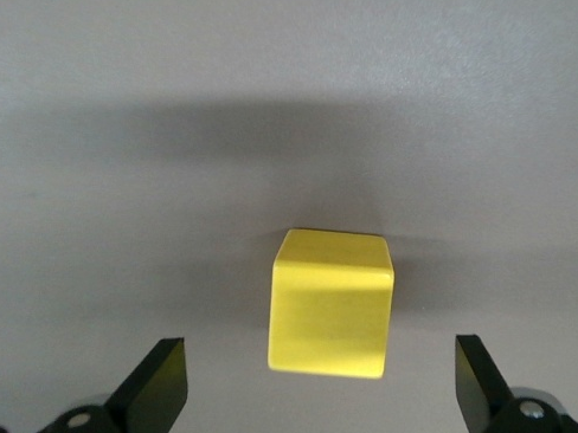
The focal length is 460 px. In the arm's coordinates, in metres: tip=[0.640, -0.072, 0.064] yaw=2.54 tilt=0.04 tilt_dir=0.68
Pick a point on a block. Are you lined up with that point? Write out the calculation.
Block: pixel (331, 305)
Spot straight below the gripper: (325, 309)
Offset right in the image ≈ 0.002 m
Offset up in the image ≈ 0.002 m
Image right, in the arm's axes = (cos(yaw), sin(yaw)) = (cos(2.54), sin(2.54)) = (-0.824, 0.566)
Image up, in the arm's axes = (-sin(yaw), cos(yaw)) = (-0.566, -0.824)
Move = offset right · image right + offset up · image up = 0.002 · (-0.824, 0.566) + 0.002 · (-0.566, -0.824) = (-0.003, -0.001) m
New position = tip + move = (0.640, -0.072) + (-0.003, -0.001) = (0.637, -0.073) m
Distance to move = √((-0.003)² + (-0.001)²) = 0.003 m
Lined up (within 0.02 m)? 0.003 < 0.02, so yes
